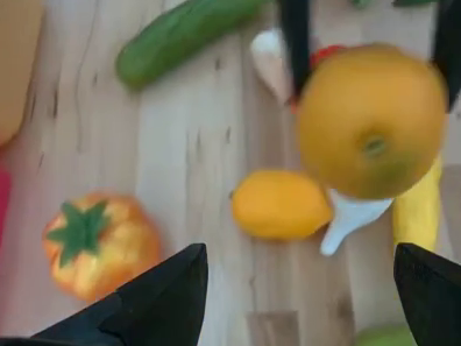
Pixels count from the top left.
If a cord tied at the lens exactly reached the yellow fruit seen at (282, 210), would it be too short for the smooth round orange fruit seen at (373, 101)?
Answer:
no
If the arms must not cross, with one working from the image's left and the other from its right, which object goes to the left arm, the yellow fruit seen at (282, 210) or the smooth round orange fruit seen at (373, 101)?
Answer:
the yellow fruit
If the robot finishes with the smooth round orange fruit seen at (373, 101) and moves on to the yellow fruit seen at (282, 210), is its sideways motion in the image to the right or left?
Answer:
left
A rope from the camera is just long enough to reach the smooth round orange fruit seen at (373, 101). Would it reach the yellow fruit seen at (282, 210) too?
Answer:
no
